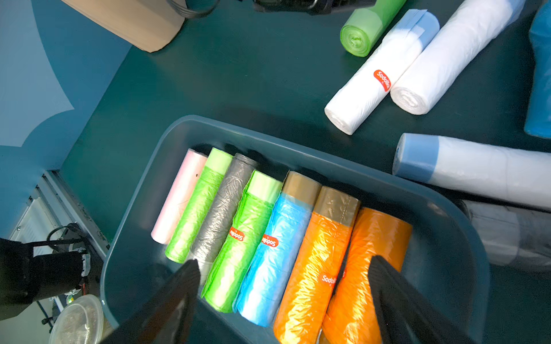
Which way, right or left in the camera's view, would the bright green roll near (368, 22) move if kicked on the side turned away from the grey roll near (209, 239)?
Left
For a loop over y counting down from height-1 in top-left-origin pixel coordinates, which is reached first, the bright green roll near (368, 22) or the grey roll near (209, 239)?
The grey roll
Which gripper side, right or left, should face away from the grey roll near (209, 239) for a sideways push, as the camera sees it?
Right
